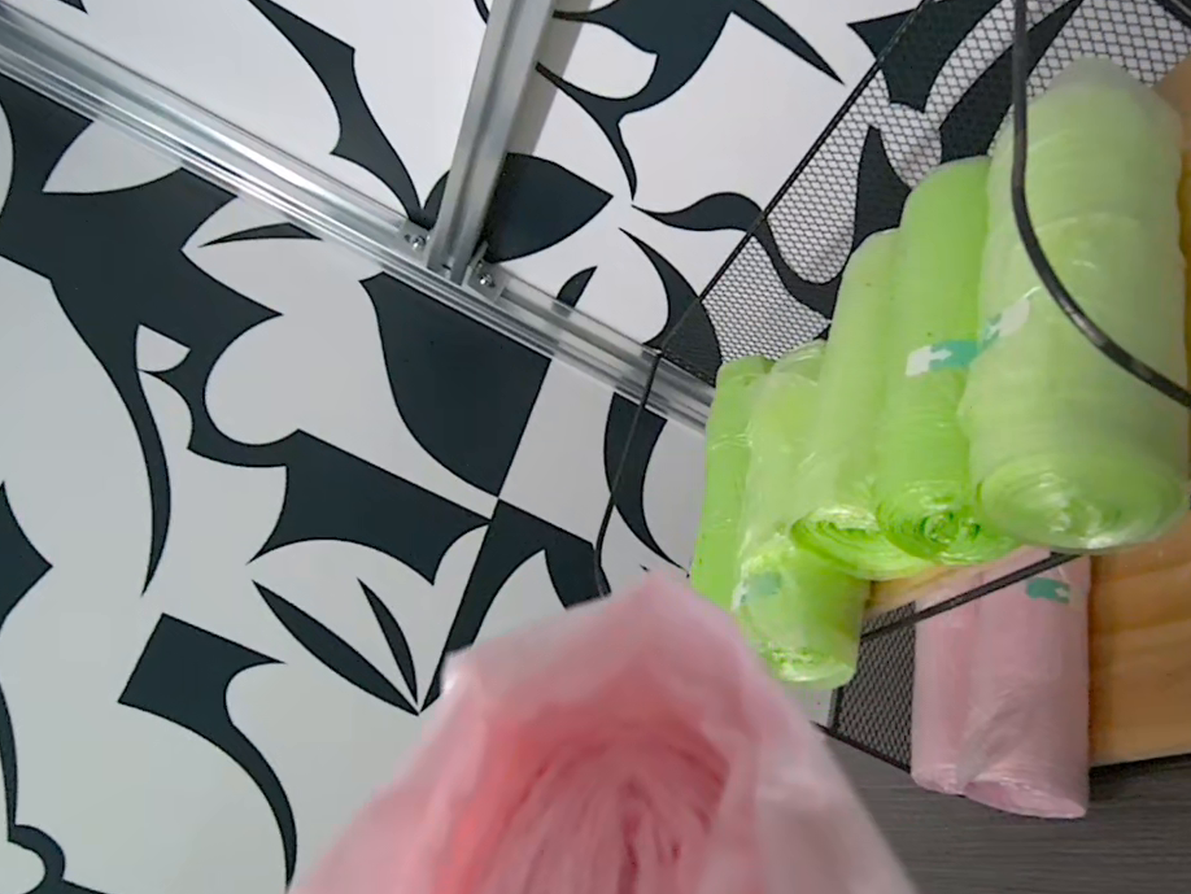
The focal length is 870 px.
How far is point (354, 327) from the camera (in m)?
0.679
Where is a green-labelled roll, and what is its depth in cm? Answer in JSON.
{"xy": [937, 523], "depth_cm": 27.5}
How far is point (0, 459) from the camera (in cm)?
56.0
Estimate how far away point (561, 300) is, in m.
0.727
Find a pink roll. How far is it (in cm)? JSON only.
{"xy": [998, 745], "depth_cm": 40.5}
